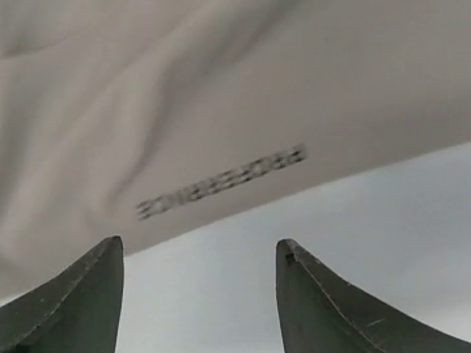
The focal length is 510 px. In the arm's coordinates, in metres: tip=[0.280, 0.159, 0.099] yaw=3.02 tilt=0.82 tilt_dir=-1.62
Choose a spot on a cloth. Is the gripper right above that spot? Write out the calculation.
Cloth: at (183, 50)
Spot straight below the gripper: (216, 215)
Error right in the image ≈ -0.014 m
Error up in the image ≈ 0.074 m
Image right, in the arm's axes = (cos(yaw), sin(yaw)) = (cos(3.02), sin(3.02)) = (-0.993, 0.121)
Image up, in the arm's axes = (-sin(yaw), cos(yaw)) = (-0.121, -0.993)
Move = error right × image right + error up × image up = -0.014 × (-0.993, 0.121) + 0.074 × (-0.121, -0.993) = (0.005, -0.075) m
New position = tip + move = (0.280, 0.159) + (0.005, -0.075) = (0.285, 0.084) m
Distance to move = √(0.005² + (-0.075)²) = 0.075 m
Lined up (within 0.02 m)? 0.075 ≥ 0.02, so no
